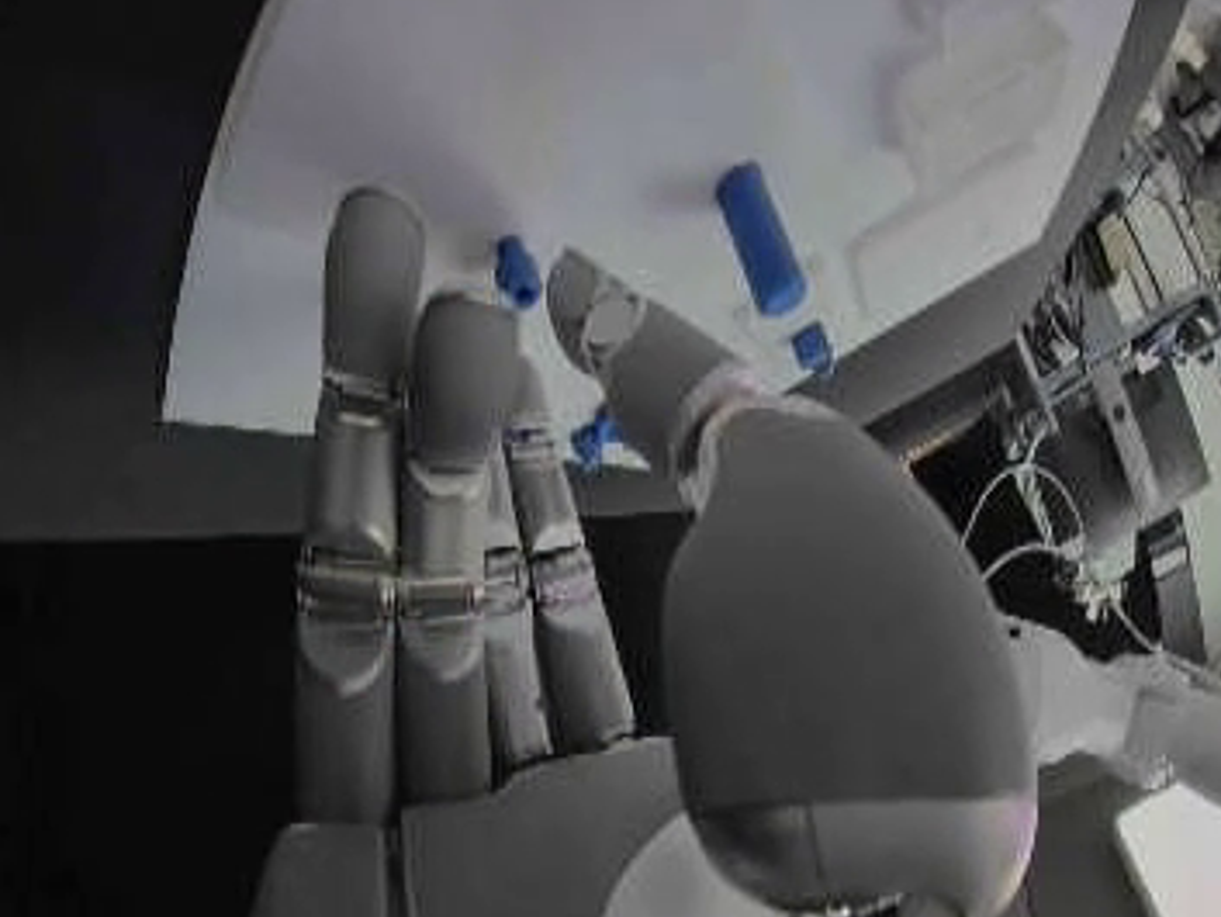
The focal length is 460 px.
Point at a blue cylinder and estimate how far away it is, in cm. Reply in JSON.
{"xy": [762, 243], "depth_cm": 12.7}
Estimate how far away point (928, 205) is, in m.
0.20
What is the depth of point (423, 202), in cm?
10.9
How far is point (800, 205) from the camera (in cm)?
17.3
